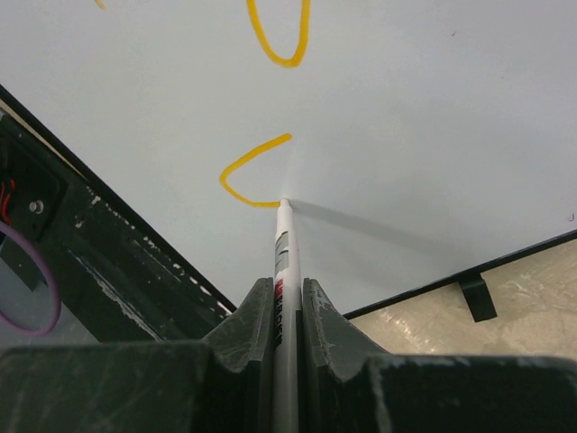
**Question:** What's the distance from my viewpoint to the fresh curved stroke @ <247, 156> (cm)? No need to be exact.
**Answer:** 19

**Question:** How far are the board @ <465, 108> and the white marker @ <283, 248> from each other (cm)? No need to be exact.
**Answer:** 10

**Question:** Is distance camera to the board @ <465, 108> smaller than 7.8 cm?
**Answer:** no

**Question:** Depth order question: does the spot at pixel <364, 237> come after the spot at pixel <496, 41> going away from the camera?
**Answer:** yes

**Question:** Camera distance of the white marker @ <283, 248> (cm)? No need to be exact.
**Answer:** 16

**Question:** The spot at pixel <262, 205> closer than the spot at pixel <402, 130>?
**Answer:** no

